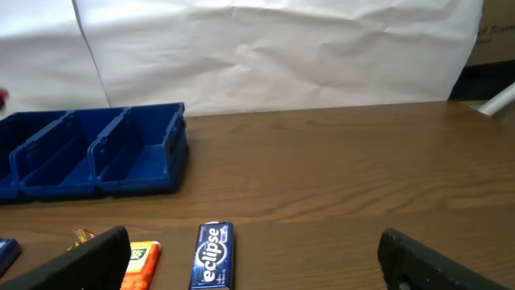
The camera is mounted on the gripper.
Could you work out how far sideways the hand needs to shift to line up with the blue pack at [213, 258]? Use a full sentence.
Answer: In the left-right direction, the blue pack at [213, 258] is displaced from the claw by 43 mm left.
How much up or down, in end-effector terms, separates the jaws' aim from the blue pack at [213, 258]? Use a full sentence.
Answer: The vertical component of the blue pack at [213, 258]'s offset from the gripper axis, in the wrist image, is 143 mm down.
how far ahead of the gripper tips is the blue pack at [213, 258] along its axis
Use a full sentence.
Answer: The along-axis distance from the fingertips to the blue pack at [213, 258] works out to 100 mm.
